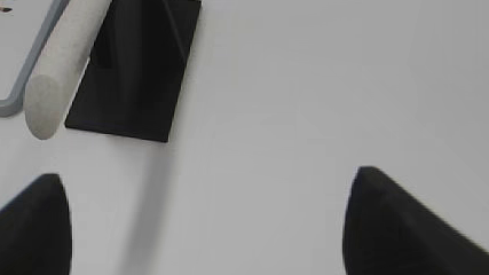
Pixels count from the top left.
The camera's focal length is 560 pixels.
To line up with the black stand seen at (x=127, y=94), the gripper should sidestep left.
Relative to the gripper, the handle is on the left.
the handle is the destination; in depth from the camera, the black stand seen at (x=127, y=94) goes closer
